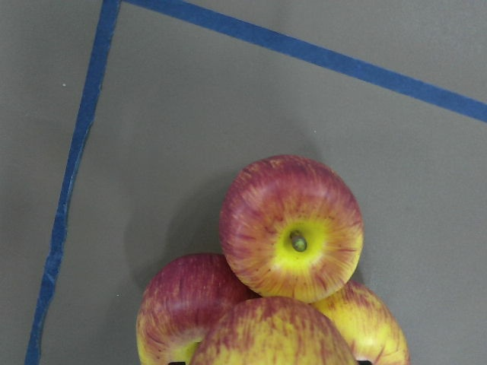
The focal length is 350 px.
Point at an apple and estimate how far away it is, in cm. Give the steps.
Location: (291, 224)
Edge pixels: (220, 217), (362, 237)
Size in pixels = √((362 - 220)² + (237 - 217)²) = 143 px
Real size ≈ 6.4 cm
Distance = focal length × real size / size in pixels = 350 × 6.4 / 143 = 15.7 cm
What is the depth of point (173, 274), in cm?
17.8
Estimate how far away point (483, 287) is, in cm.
22.3
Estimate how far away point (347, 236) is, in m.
0.153
